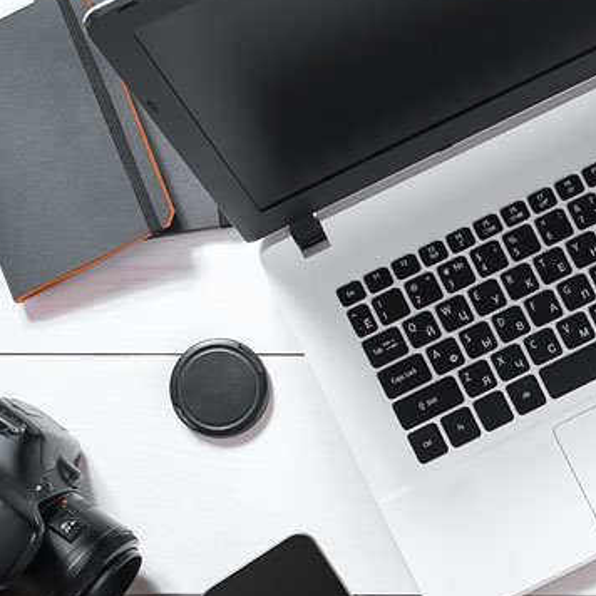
Does a 1 inch opening suffice to grasp the lens cap across its width? Yes or no? -> no
How long is it, the shift key at pixel (429, 402)? -> 1.4 inches
Determine the distance from the camera lens at pixel (74, 571) to the lens cap at pixel (220, 389). -> 5.4 inches
